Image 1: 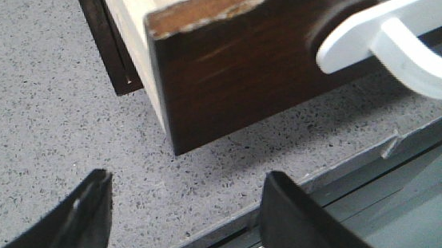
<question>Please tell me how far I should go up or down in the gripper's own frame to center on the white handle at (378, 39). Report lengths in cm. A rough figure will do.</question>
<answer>4 cm up.</answer>
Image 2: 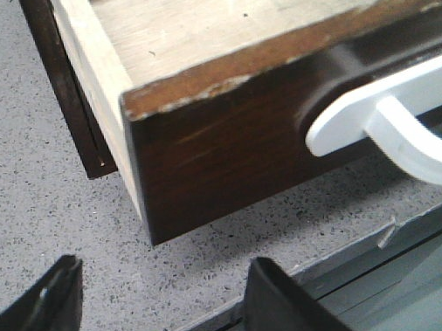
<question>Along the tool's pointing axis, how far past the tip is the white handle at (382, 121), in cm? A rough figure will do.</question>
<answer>3 cm.</answer>
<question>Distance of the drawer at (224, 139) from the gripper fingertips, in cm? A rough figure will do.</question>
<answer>4 cm.</answer>
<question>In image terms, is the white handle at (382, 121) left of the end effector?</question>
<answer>No.</answer>
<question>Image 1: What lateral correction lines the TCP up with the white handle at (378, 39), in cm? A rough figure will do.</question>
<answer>7 cm right.</answer>
